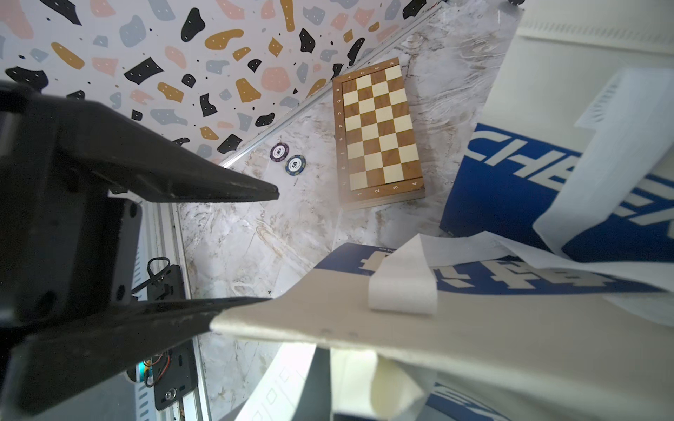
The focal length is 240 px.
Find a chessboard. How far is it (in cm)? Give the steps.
Pixel: (380, 177)
Opposite edges: (336, 140), (412, 127)
Span in the image = sqrt((412 - 336)^2 + (140 - 127)^2) = 77 px
True span ≈ 11.7 cm
Distance from the camera = focal length * true span / span in the image = 240 * 11.7 / 77 = 36.5 cm
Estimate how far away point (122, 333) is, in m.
0.077
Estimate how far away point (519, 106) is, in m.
0.131
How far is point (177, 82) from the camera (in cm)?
42.3
